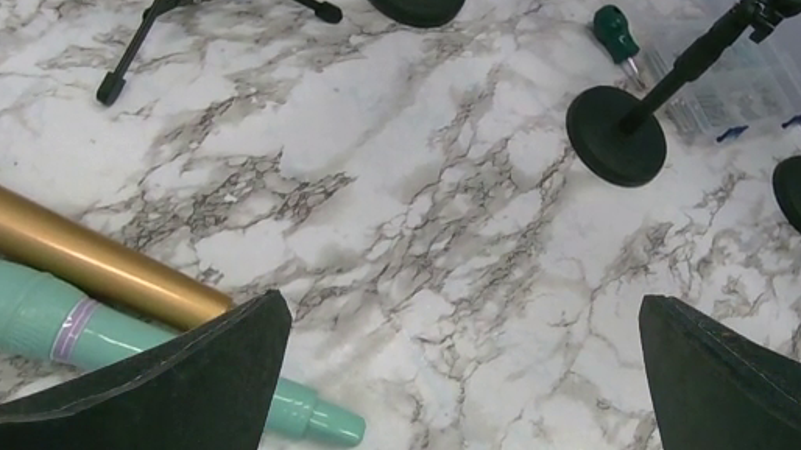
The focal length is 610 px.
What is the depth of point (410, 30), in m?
0.556
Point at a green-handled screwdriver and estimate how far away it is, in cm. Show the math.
Position in the image: (611, 33)
Edges: (601, 8), (639, 85)
Size in the image = sqrt((639 - 601)^2 + (85 - 8)^2) = 86 px
Actual size ≈ 9.0 cm
Depth = focal length * actual size / size in the image = 610 * 9.0 / 86 = 63.8 cm
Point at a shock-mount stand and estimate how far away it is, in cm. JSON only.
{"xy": [616, 134], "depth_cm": 58.9}
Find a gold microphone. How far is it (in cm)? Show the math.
Position in the image: (33, 235)
Edges: (88, 291), (112, 241)
Size in the image = sqrt((112 - 88)^2 + (291 - 241)^2) = 55 px
Actual size ≈ 3.1 cm
Depth = focal length * actual size / size in the image = 610 * 3.1 / 55 = 34.4 cm
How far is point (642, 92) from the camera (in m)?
0.655
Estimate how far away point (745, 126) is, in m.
0.636
